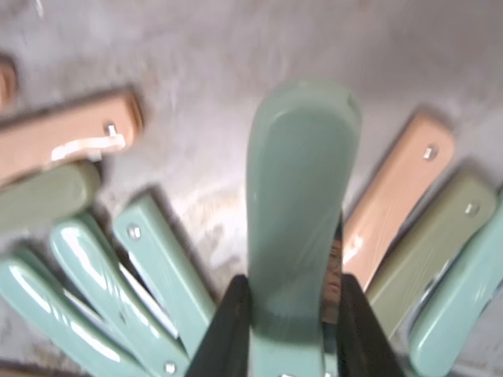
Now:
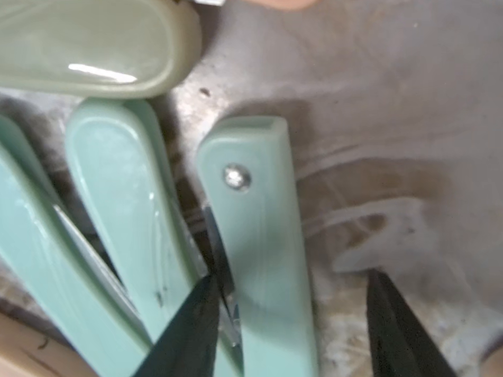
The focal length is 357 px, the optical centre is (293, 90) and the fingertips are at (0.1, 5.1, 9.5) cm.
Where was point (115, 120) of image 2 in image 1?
[71, 226]
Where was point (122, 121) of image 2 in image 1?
[74, 225]
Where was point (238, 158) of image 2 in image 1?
[130, 220]
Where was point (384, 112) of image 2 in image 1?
[193, 172]
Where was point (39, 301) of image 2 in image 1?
[63, 348]
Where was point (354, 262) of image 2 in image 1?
[220, 256]
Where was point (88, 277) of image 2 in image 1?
[87, 323]
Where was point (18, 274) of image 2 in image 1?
[48, 335]
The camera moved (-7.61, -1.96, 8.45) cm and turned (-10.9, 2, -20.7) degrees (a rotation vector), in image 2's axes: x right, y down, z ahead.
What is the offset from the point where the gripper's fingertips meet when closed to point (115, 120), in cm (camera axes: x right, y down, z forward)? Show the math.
Same point in image 1: (71, 226)
Lens distortion: small
Corrected for the turn = (71, 226) rotated by (10.9, -2, 20.7) degrees = (39, 69)
Disparity in x = 39 - 115 = -76 px
Pixels from centre = 39 - 293 = -254 px
Depth = (focal length × move right - pixels from centre × move ahead) / disparity = (357 × (-7.61) - (-254) × 8.45) / (-76) = (-2716.77 - (-2146.3)) / (-76) = -570.47 / (-76) = 7.5 cm
Right of the camera = (x - centre x) × depth / focal length = (115 - 293) × 7.5 / 357 = -3.7 cm
Down from the camera = (y - centre y) × depth / focal length = (120 - 90) × 7.5 / 357 = 0.6 cm
From the fingertips = (right, down, depth) - fingertips = (-3.7, 0.6, 7.5) - (0.1, 5.1, 9.5) = (-3.8, -4.5, -2.0) cm
Between the fingers? no
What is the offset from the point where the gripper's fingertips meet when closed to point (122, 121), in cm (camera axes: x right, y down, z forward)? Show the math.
Same point in image 1: (74, 225)
Lens distortion: small
Corrected for the turn = (74, 225) rotated by (10.9, -2, 20.7) degrees = (42, 70)
Disparity in x = 42 - 122 = -80 px
Pixels from centre = 42 - 293 = -251 px
Depth = (focal length × move right - pixels from centre × move ahead) / disparity = (357 × (-7.61) - (-251) × 8.45) / (-80) = (-2716.77 - (-2120.95)) / (-80) = -595.82 / (-80) = 7.4 cm
Right of the camera = (x - centre x) × depth / focal length = (122 - 293) × 7.4 / 357 = -3.5 cm
Down from the camera = (y - centre y) × depth / focal length = (121 - 90) × 7.4 / 357 = 0.6 cm
From the fingertips = (right, down, depth) - fingertips = (-3.5, 0.6, 7.4) - (0.1, 5.1, 9.5) = (-3.6, -4.5, -2.1) cm
Between the fingers? no
